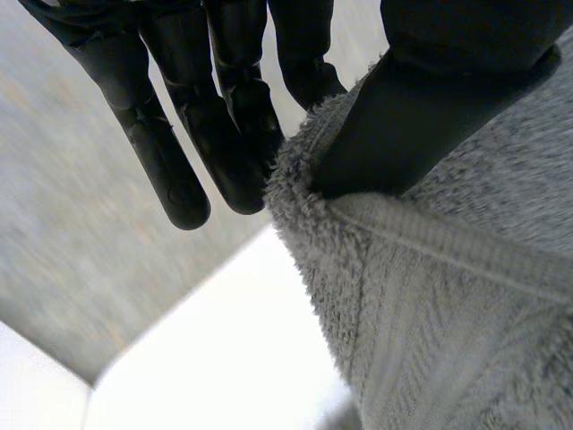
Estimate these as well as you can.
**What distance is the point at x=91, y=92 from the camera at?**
~56.6 centimetres

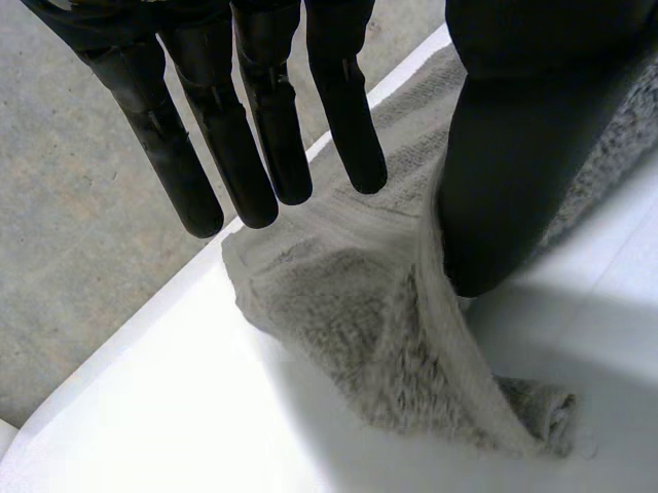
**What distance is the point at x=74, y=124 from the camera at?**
~51.1 centimetres

